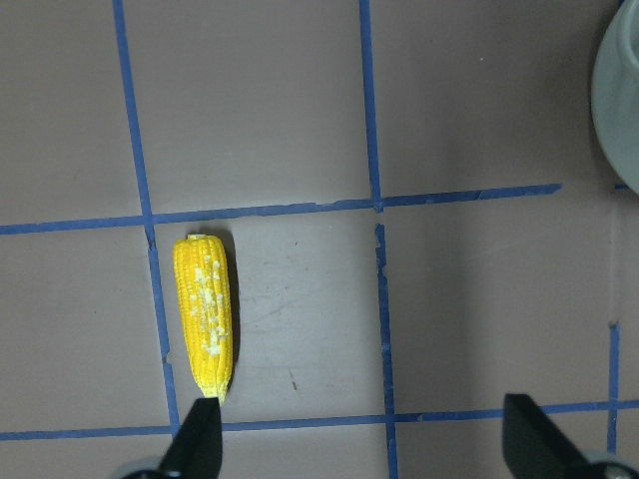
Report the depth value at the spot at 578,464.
About 10.9cm from the camera.
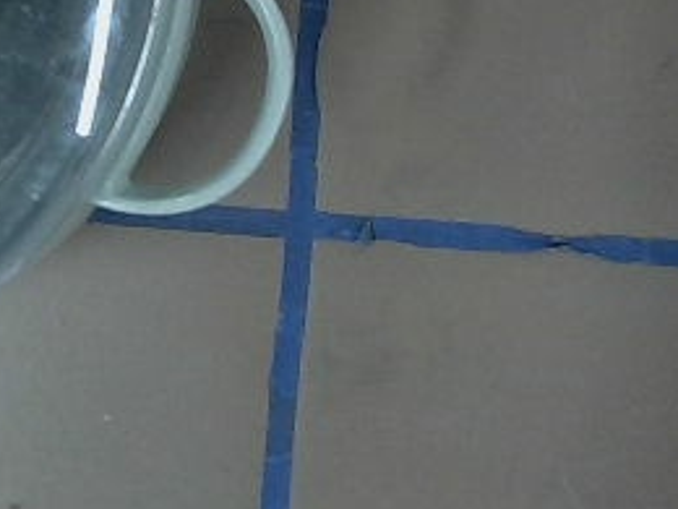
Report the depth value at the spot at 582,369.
About 44.8cm from the camera.
